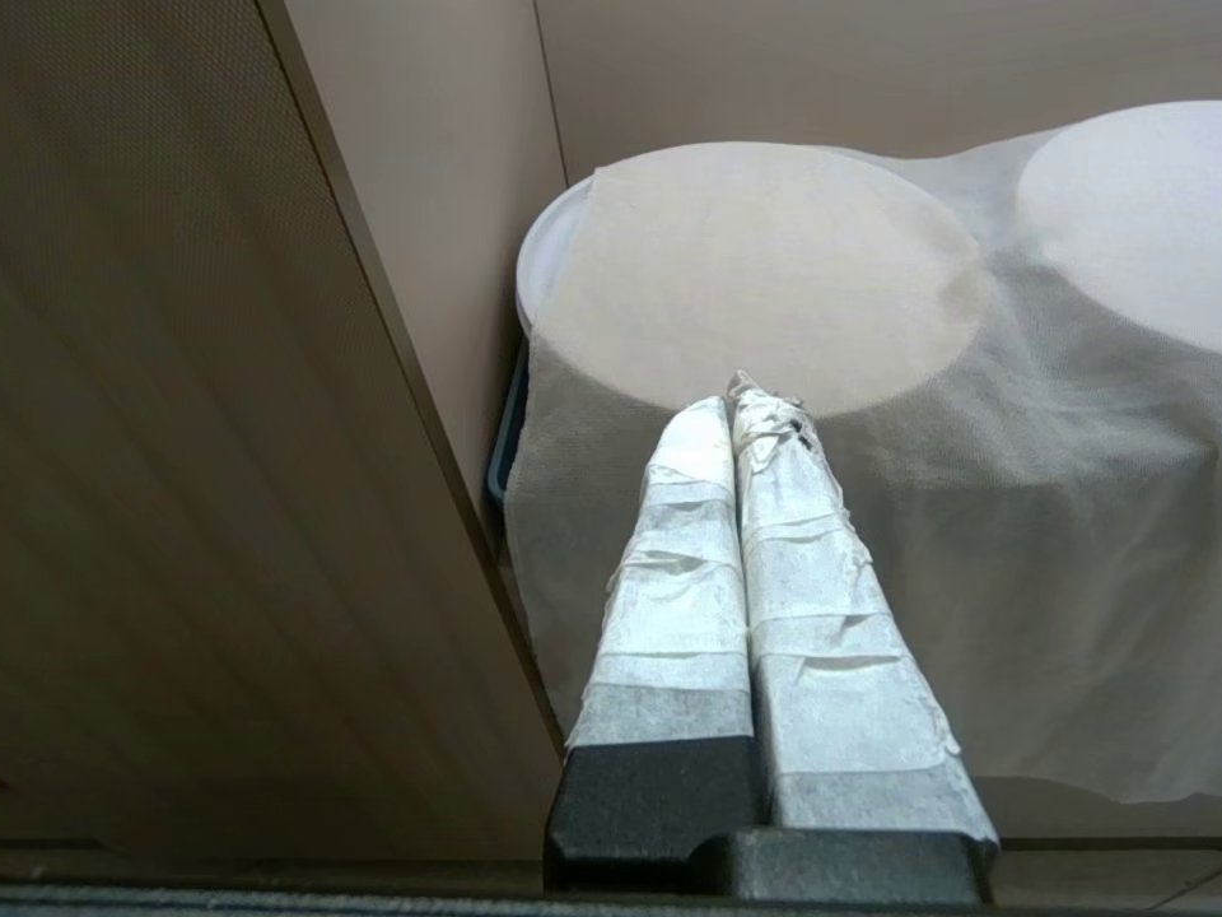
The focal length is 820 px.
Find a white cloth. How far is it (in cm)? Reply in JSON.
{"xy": [1119, 536], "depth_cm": 37.1}
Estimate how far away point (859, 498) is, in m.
0.36
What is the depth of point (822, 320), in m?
0.40
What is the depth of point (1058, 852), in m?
0.66
